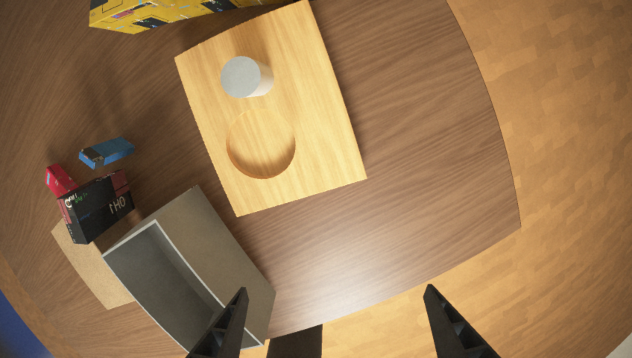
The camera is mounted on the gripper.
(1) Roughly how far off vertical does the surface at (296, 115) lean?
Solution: 90°
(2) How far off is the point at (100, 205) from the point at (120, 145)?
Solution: 5.8 centimeters
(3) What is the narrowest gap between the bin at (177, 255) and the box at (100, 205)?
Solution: 1.5 centimeters
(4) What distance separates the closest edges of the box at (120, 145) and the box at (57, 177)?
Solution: 10.2 centimeters
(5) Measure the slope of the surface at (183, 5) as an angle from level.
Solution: 90°
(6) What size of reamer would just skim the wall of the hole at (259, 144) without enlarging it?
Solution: 5.4 centimeters
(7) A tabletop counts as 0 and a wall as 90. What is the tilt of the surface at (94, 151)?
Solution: 90°
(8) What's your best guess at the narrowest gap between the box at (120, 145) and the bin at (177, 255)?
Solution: 6.1 centimeters
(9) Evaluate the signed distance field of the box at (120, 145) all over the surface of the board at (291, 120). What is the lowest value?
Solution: 8.5 centimeters
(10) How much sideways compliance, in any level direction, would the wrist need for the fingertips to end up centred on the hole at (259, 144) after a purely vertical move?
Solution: 8.9 centimeters
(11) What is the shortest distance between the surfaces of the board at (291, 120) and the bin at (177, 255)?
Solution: 2.7 centimeters
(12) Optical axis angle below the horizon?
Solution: 71°
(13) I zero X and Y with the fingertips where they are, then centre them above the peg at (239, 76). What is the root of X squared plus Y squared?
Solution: 13.0 centimeters
